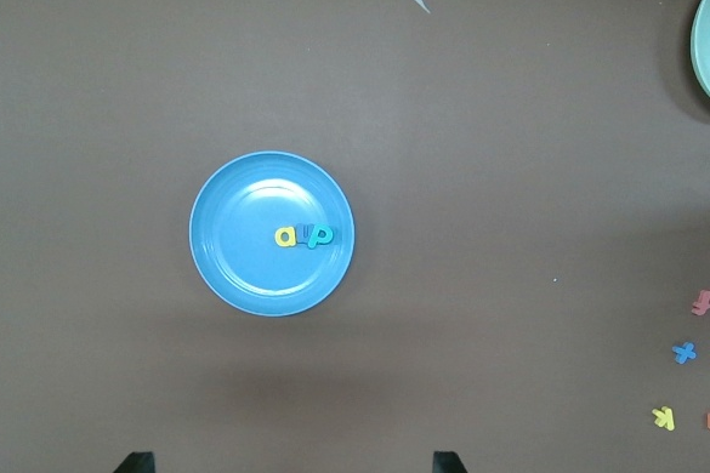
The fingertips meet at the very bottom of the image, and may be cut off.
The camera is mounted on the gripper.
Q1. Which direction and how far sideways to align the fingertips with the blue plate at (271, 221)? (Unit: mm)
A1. left by 57

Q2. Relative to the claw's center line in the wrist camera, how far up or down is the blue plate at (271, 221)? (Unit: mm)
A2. up by 102

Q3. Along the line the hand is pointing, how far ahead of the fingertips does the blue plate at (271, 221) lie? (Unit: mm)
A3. 424

